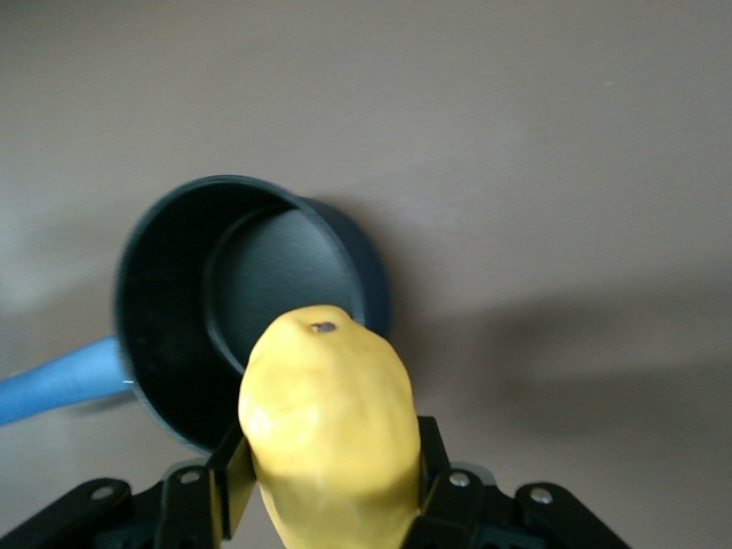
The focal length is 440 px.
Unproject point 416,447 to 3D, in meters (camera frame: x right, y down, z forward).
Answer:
(0.015, 0.054, 0.139)

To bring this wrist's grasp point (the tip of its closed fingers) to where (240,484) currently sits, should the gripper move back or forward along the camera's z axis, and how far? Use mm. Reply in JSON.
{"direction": "back", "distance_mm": 29}

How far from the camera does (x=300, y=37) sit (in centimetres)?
32.7

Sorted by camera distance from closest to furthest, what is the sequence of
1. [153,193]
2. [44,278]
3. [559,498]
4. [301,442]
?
1. [559,498]
2. [301,442]
3. [153,193]
4. [44,278]

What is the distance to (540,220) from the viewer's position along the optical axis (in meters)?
0.286

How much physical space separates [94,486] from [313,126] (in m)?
0.276

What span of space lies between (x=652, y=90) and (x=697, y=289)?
12.1cm

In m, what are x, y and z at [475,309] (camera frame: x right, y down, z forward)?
(0.073, 0.023, 0.303)

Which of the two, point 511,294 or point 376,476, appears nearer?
point 376,476

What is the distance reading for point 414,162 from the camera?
0.308 m

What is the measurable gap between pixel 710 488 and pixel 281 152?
360 mm

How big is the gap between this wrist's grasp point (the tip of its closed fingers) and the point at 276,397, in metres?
0.042

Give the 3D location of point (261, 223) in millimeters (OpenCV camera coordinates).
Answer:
(-83, -41, 344)

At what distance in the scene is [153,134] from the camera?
1.231ft

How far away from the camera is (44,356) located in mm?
437

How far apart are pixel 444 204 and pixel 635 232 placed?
0.119 metres

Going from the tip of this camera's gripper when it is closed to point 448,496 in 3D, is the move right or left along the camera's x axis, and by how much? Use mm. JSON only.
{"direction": "right", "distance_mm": 30}

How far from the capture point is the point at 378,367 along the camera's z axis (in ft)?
0.458

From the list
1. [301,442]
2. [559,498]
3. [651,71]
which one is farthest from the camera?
[651,71]

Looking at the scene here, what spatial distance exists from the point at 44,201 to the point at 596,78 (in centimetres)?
47.9

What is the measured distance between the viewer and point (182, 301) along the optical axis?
0.338 meters

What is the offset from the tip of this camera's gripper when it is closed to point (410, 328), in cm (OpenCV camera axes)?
(4.0, -2.2, 15.4)

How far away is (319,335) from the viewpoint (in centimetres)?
13.8

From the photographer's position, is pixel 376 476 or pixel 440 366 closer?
pixel 376 476

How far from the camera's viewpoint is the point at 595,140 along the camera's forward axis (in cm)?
27.1

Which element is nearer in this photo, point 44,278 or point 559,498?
point 559,498

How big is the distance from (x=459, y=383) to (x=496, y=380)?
0.026 metres
